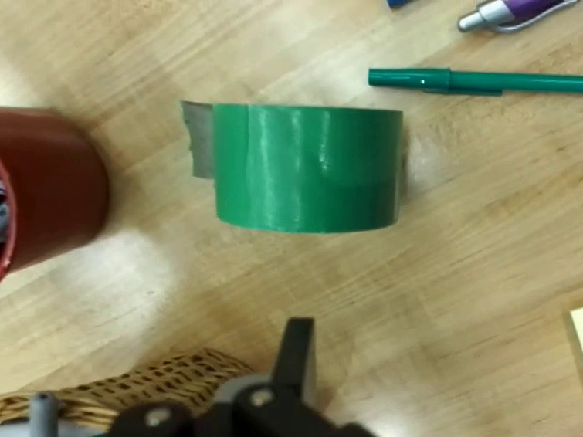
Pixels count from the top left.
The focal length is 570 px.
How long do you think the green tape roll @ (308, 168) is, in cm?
10 cm.

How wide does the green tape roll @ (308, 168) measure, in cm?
5 cm.

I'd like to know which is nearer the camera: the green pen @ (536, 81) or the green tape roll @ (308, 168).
The green tape roll.

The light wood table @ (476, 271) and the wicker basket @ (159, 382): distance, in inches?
7 in.

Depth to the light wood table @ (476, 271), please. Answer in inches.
12 in.

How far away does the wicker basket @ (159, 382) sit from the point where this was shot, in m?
0.27 m.

